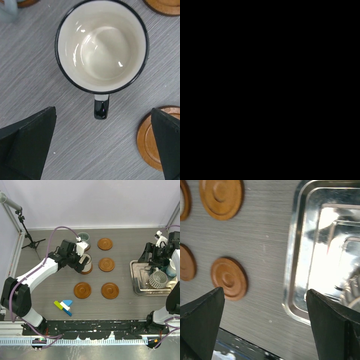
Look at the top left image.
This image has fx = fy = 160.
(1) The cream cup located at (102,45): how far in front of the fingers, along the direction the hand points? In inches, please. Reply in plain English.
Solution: 2.1 inches from the fingertips.
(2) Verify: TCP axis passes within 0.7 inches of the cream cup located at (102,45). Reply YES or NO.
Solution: NO.
